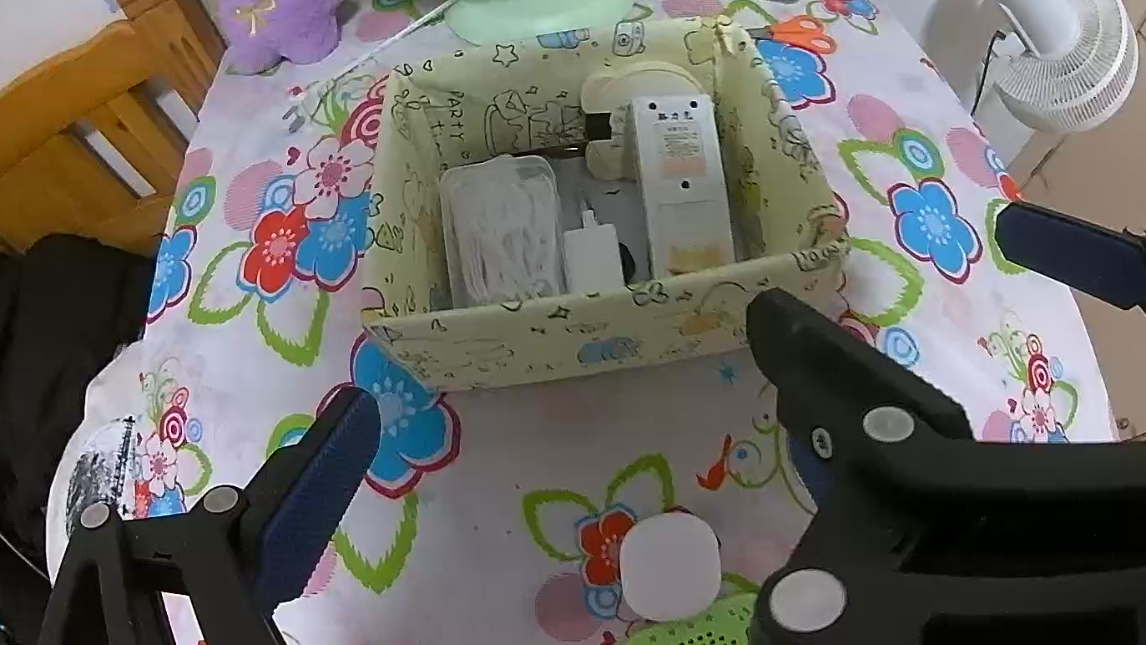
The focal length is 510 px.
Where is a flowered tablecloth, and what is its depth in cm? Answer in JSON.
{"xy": [493, 467], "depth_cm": 24.3}
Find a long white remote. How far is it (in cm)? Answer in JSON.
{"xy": [681, 183], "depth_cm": 25.8}
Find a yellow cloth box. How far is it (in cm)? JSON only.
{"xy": [577, 342], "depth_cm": 20.3}
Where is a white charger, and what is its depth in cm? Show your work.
Pixel: (591, 256)
Edges: (563, 255), (619, 248)
Span in the image = √((619 − 563)² + (255 − 248)²) = 56 px
True span ≈ 2.7 cm
Distance from the camera = focal length × true span ÷ span in the image = 510 × 2.7 ÷ 56 = 24.6 cm
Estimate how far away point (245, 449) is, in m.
0.24
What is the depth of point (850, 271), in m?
0.29
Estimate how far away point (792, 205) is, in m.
0.22
